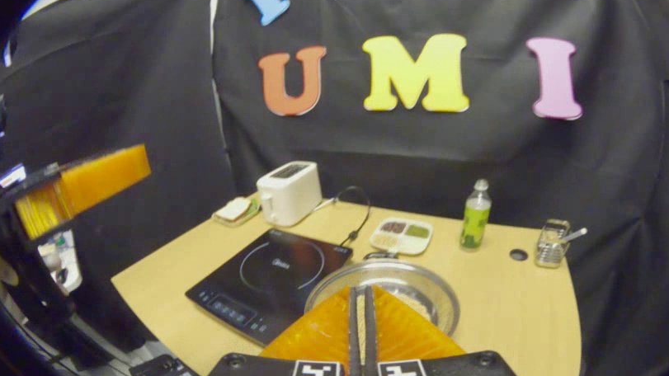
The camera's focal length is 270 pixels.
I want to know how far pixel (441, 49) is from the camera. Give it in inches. 28.6
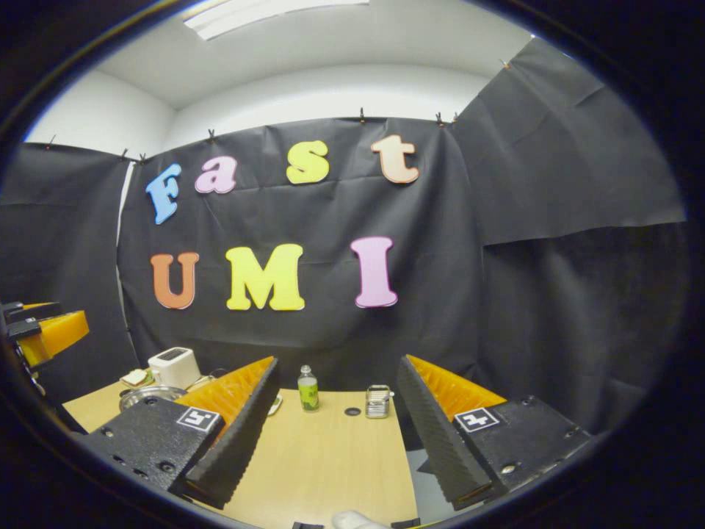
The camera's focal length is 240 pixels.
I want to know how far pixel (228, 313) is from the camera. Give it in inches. 37.2
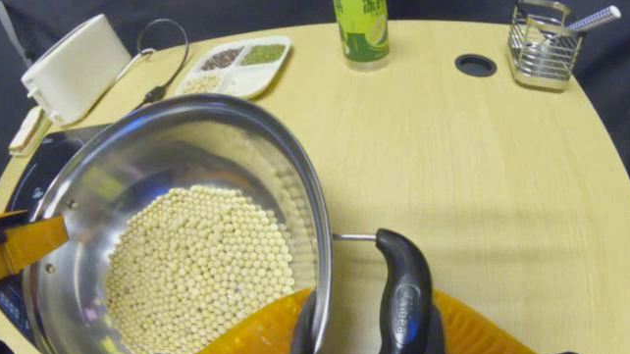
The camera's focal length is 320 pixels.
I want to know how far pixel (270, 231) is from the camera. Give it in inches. 8.8
